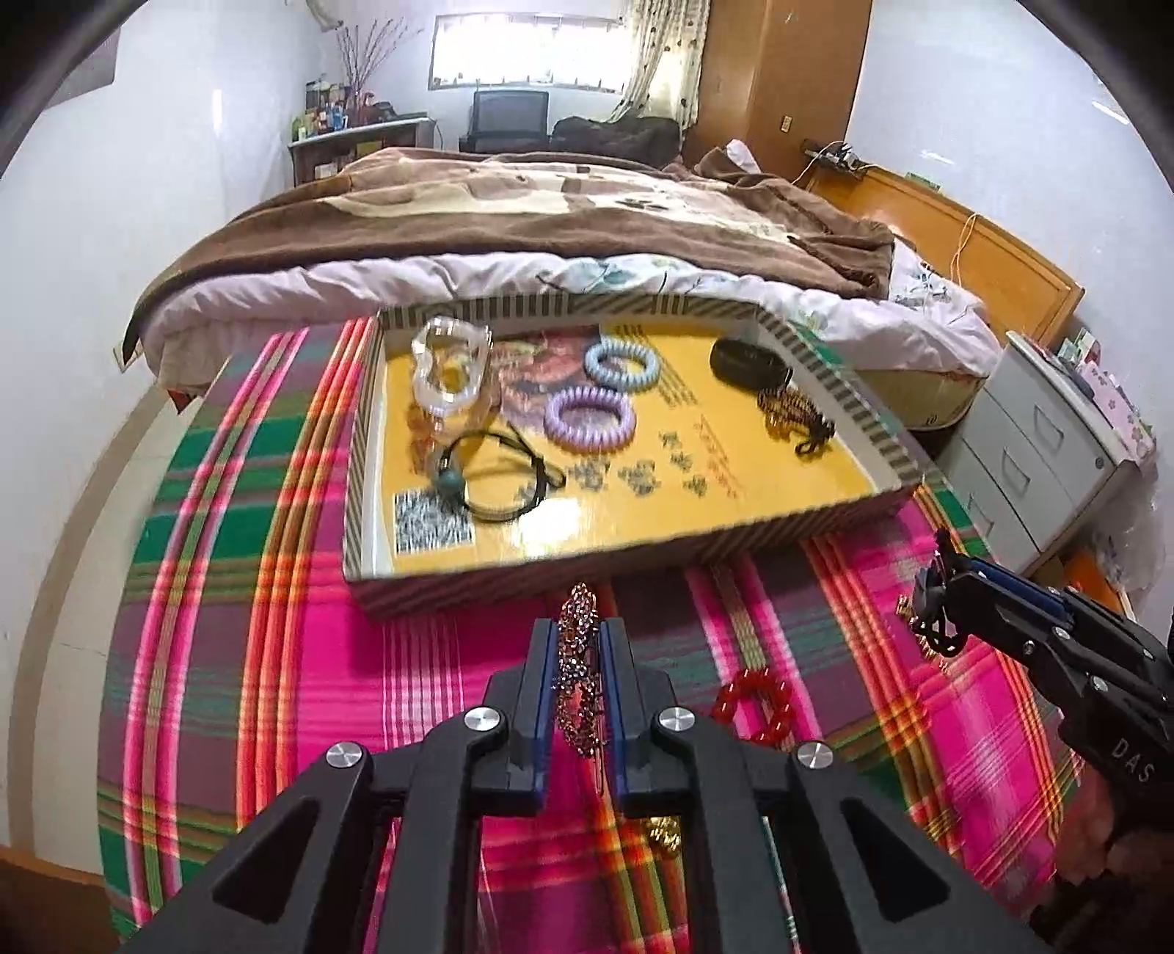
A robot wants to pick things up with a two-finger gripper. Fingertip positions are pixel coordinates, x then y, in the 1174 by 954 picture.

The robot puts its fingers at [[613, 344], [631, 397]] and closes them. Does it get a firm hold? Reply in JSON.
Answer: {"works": true}

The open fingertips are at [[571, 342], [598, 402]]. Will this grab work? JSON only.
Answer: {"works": false, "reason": "slips"}

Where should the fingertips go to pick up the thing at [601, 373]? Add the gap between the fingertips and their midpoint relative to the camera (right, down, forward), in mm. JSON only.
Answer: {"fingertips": [[569, 359], [673, 379]], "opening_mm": 73, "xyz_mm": [28, -101, 302]}

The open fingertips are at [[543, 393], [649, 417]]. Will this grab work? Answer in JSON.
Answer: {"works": false, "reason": "slips"}

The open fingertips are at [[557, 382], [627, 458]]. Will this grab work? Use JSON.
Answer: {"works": false, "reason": "slips"}

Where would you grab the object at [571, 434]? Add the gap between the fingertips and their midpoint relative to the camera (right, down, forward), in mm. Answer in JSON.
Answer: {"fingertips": [[527, 413], [654, 433]], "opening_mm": 75, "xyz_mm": [5, -53, 261]}

